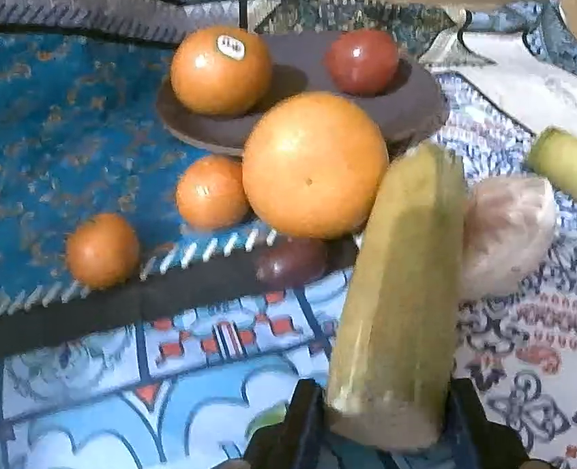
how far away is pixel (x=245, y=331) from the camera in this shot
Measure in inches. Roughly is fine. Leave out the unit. 6
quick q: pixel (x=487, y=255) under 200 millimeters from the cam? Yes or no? Yes
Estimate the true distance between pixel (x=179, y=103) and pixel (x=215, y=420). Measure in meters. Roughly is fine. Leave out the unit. 0.21
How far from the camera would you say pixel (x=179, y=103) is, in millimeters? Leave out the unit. 264
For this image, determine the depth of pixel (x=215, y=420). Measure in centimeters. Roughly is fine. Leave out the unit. 12
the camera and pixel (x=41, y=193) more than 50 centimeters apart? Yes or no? No
